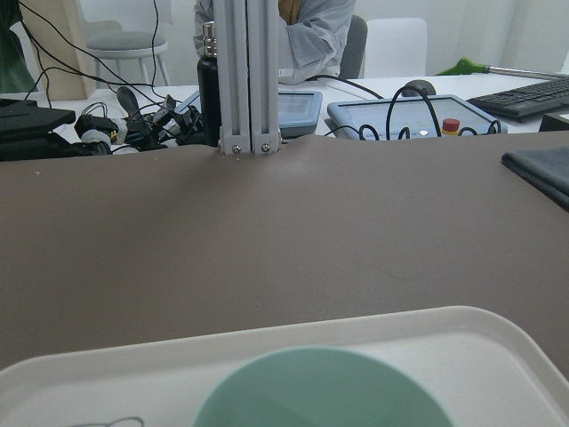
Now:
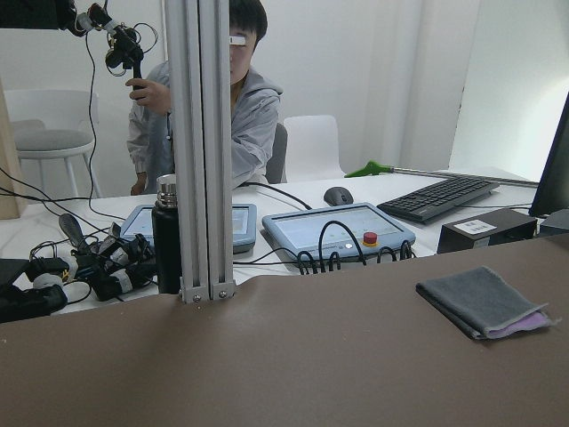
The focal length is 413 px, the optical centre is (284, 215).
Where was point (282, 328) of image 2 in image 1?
[328, 183]
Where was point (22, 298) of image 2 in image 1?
[65, 144]
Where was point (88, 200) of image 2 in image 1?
[151, 87]
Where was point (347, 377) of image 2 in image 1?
[399, 232]
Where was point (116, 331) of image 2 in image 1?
[147, 172]
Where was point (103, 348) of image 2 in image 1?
[131, 184]
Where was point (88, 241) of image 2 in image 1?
[142, 112]
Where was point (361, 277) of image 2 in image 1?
[434, 146]
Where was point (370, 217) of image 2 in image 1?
[454, 109]
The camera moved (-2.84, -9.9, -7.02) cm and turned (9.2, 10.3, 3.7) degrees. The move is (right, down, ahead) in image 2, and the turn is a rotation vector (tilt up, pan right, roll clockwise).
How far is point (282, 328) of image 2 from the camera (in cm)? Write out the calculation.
In image 1: (328, 183)
Lens distortion: small
Without the rotation = (328, 183) rotated by (-9.2, -10.3, -3.7) degrees = (253, 249)
Shift in y = 249 - 328 = -79 px
Pixels from centre = 249 - 215 = 34 px
Depth = (focal length × move down - pixels from centre × move ahead) / shift = (413 × (-9.9) - 34 × (-7.02)) / (-79) = (-4088.7 - (-238.68)) / (-79) = -3850.02 / (-79) = 48.7 cm
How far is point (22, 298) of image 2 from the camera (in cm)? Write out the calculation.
In image 1: (65, 144)
Lens distortion: small
Without the rotation = (65, 144) rotated by (-9.2, -10.3, -3.7) degrees = (-40, 225)
Shift in y = 225 - 298 = -73 px
Pixels from centre = 225 - 215 = 10 px
Depth = (focal length × move down - pixels from centre × move ahead) / shift = (413 × (-9.9) - 10 × (-7.02)) / (-73) = (-4088.7 - (-70.2)) / (-73) = -4018.5 / (-73) = 55.0 cm
